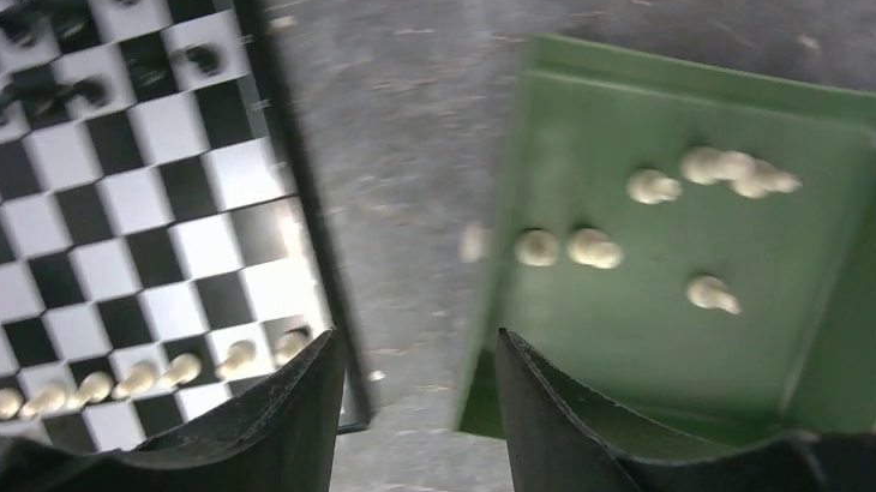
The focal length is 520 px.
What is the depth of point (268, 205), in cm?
27.7
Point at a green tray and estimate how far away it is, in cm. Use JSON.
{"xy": [822, 252], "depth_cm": 27.7}
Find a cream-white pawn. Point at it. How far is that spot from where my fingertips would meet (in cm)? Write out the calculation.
Where the fingertips would meet: at (419, 344), depth ~ 14.9 cm
Cream-white pawn: at (709, 294), depth ~ 27.3 cm
Ahead = object depth - fingertip depth = 27.3 - 14.9 = 12.4 cm
Right of the fingertips ~ 15.3 cm
Down from the fingertips ~ -1.2 cm
Straight-line distance = sqrt(ahead**2 + right**2 + down**2) = sqrt(12.4**2 + 15.3**2 + (-1.2)**2) = 19.7 cm
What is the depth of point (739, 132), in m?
0.267
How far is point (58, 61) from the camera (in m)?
0.266
